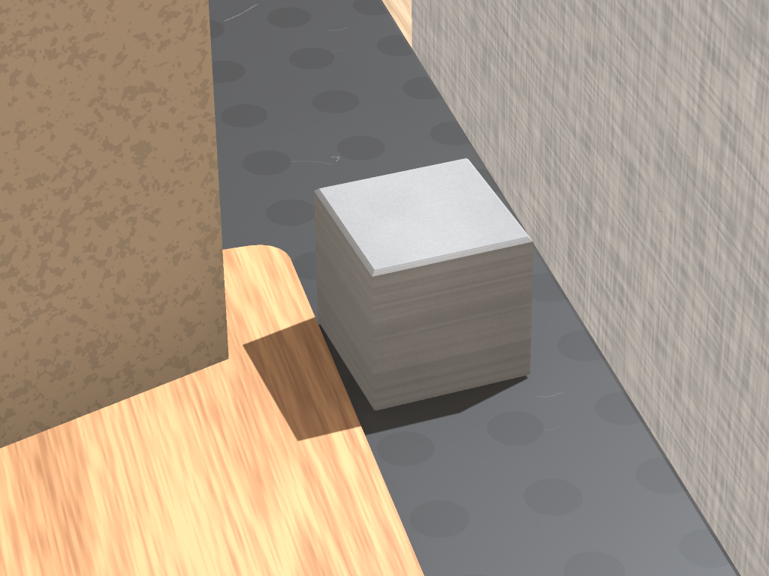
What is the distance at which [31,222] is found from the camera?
24.43 inches

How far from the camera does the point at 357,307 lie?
0.658 metres

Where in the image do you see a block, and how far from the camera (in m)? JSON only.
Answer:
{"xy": [423, 283], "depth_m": 0.647}

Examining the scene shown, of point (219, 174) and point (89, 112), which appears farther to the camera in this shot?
point (219, 174)

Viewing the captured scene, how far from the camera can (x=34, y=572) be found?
60.8 centimetres

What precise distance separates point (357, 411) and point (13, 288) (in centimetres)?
9.8

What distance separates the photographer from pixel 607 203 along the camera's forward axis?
4.567ft

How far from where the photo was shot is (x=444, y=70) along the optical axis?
1.678 metres

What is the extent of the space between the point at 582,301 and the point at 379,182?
0.800 m

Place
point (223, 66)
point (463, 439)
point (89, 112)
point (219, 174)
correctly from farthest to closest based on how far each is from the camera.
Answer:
1. point (223, 66)
2. point (219, 174)
3. point (463, 439)
4. point (89, 112)

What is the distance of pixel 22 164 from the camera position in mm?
611

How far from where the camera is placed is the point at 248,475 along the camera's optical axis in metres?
0.638

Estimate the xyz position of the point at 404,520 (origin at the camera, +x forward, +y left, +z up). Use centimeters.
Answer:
(62.7, -0.5, -5.8)

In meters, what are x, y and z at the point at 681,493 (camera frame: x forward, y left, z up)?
(0.635, -0.075, -0.052)

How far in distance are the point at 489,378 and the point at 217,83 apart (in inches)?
7.31

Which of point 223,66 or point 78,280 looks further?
point 223,66

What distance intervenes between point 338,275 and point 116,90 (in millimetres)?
87

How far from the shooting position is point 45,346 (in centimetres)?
64.1
